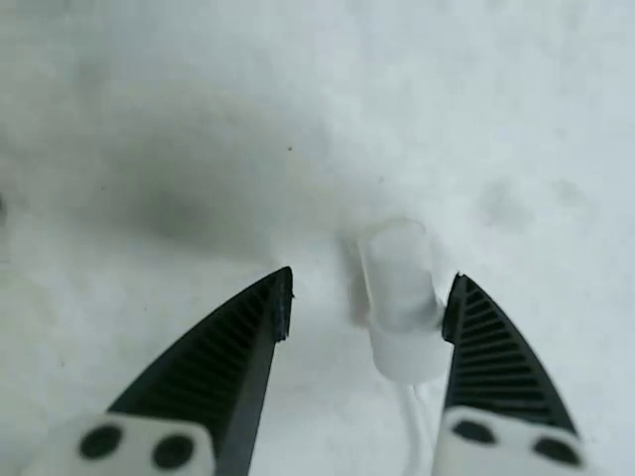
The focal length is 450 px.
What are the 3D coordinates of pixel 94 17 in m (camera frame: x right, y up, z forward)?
(-0.051, 0.049, 0.098)

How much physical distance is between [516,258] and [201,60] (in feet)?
0.309

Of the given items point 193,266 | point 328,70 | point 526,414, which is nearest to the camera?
point 526,414

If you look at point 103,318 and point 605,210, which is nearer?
point 605,210

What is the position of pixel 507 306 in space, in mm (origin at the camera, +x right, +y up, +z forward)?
(53, -20, 131)

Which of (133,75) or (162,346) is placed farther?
(162,346)

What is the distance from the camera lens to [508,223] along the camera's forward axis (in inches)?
4.61

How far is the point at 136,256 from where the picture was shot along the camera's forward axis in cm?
13.0

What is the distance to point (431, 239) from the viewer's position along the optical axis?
0.396 feet

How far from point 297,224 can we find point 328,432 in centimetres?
8.7

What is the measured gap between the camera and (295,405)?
158 millimetres

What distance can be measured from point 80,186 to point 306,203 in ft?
0.197

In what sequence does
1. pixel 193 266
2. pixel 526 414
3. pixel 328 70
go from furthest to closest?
1. pixel 193 266
2. pixel 328 70
3. pixel 526 414

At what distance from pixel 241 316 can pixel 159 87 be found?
0.057 meters

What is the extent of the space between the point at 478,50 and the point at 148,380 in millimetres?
97

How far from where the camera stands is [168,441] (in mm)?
73

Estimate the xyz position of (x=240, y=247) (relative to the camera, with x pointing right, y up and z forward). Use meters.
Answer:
(-0.024, -0.003, 0.126)

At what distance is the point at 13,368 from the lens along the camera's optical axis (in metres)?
0.158

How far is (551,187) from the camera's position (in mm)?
111

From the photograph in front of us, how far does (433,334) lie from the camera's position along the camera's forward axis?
4.94 inches

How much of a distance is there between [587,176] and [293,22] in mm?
78

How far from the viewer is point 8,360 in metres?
0.156

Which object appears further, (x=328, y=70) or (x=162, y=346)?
(x=162, y=346)
